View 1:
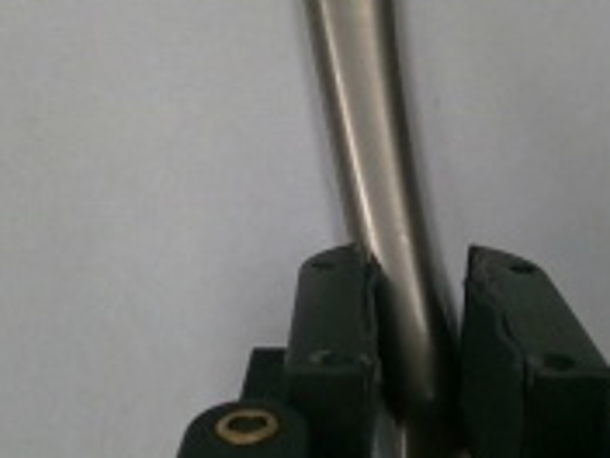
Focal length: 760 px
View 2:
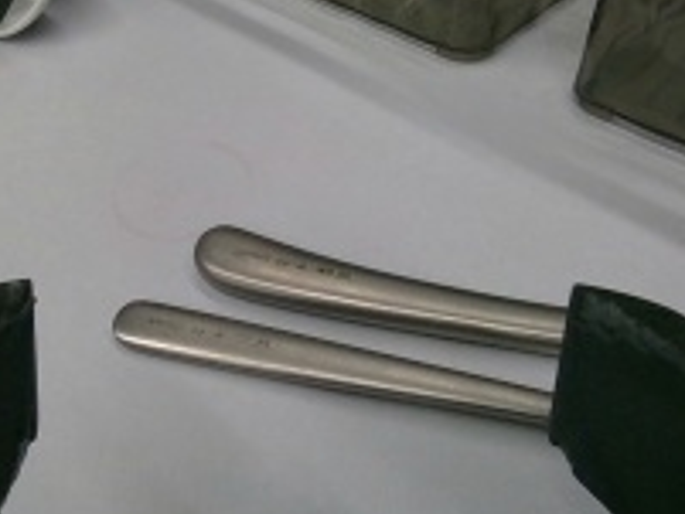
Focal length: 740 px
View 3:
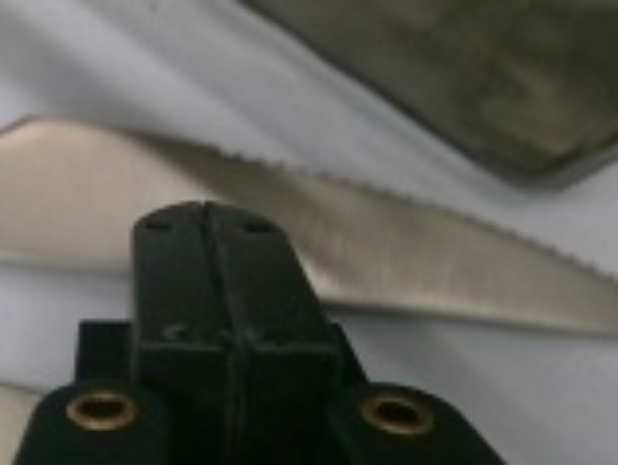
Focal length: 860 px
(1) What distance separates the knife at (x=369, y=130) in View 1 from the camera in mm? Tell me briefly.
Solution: Depth: 116 millimetres.
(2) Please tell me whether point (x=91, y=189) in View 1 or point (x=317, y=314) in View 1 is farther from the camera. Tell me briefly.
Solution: Farther: point (x=91, y=189) in View 1
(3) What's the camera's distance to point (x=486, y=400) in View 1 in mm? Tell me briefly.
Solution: 78 millimetres, roughly.
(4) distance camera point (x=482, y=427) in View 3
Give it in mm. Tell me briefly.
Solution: About 121 millimetres from the camera.
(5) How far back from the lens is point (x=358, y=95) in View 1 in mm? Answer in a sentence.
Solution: The camera is 117 millimetres from point (x=358, y=95) in View 1.
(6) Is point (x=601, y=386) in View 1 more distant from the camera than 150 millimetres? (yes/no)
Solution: No
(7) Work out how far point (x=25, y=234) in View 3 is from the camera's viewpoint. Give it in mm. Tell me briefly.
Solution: Looks like 111 millimetres.
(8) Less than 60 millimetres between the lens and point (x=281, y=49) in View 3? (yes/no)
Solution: No
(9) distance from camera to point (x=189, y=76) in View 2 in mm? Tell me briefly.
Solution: Close to 237 millimetres.
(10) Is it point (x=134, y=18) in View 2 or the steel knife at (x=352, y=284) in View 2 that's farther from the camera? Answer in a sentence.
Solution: Point (x=134, y=18) in View 2 is more distant.
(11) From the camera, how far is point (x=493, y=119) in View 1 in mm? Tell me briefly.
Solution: Approximately 116 millimetres.
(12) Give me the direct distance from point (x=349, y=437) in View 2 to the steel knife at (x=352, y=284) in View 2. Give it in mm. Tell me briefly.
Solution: Approximately 37 millimetres.
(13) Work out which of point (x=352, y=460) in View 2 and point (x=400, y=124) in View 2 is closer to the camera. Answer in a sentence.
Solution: That's point (x=352, y=460) in View 2.
